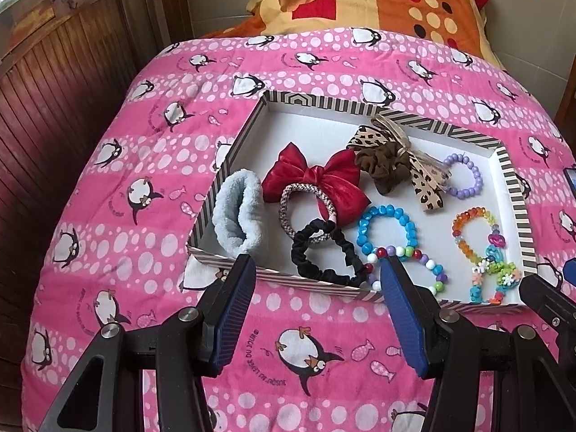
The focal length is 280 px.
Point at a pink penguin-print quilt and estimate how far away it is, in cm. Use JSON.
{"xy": [319, 393], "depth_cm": 18.1}
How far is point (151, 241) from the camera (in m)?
0.241
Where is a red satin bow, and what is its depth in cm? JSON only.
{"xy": [339, 179], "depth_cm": 27.3}
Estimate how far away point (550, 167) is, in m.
0.340
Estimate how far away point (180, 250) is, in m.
0.241
